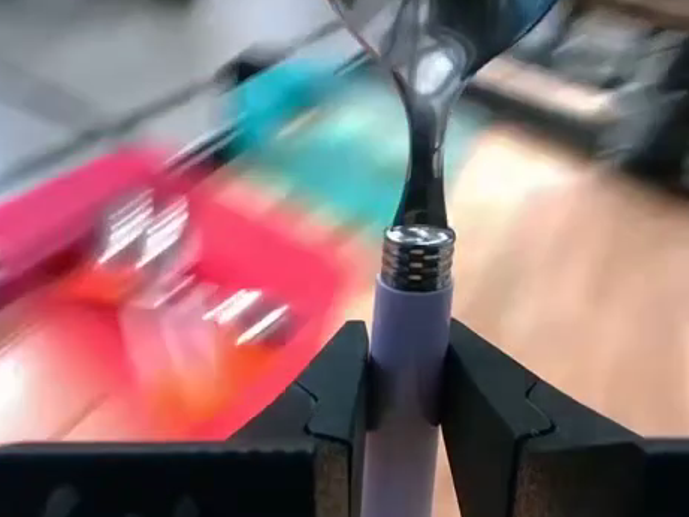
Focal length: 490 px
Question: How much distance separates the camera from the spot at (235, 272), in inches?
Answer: That's 13.1 in.

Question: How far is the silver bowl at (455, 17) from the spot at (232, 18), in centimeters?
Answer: About 336.8 cm.

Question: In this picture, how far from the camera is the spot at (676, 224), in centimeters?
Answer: Approximately 46.1 cm.

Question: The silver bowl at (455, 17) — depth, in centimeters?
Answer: Looks like 9.5 cm.

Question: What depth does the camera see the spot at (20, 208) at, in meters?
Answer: The camera is 0.281 m from the spot at (20, 208).

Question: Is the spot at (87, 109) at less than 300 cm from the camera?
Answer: yes

